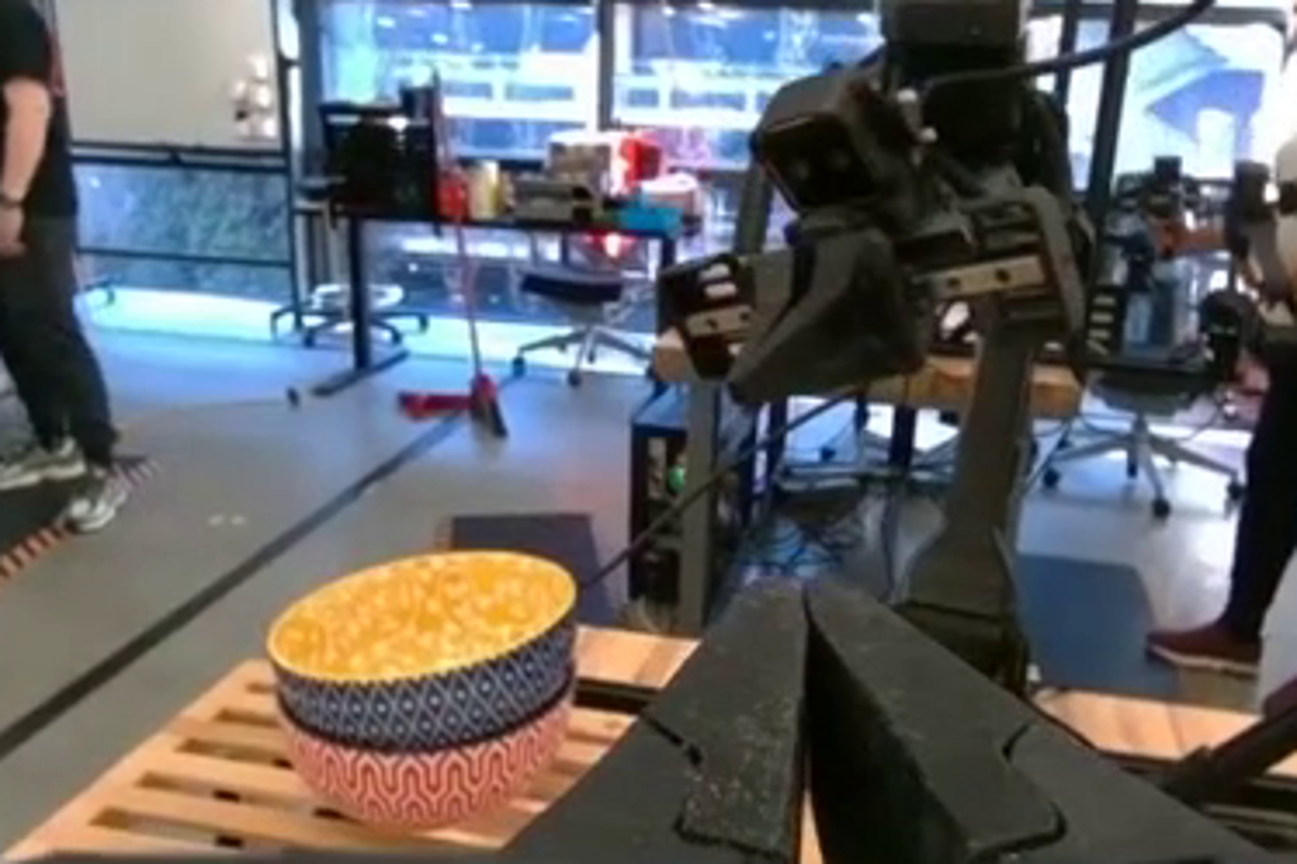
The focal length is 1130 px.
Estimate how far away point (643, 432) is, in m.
2.780
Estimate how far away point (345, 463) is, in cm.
372.3
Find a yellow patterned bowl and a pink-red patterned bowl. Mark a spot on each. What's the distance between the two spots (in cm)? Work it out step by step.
Yellow patterned bowl: at (456, 685), depth ≈ 42.9 cm
Pink-red patterned bowl: at (424, 789), depth ≈ 43.0 cm
Offset across the image ≈ 4.2 cm
Depth offset = 43.0 - 42.9 = 0.1 cm
Straight-line distance = √(offset across the image² + depth offset²) = √(4.2² + 0.1²) = 4.2 cm
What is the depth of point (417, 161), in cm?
429.8
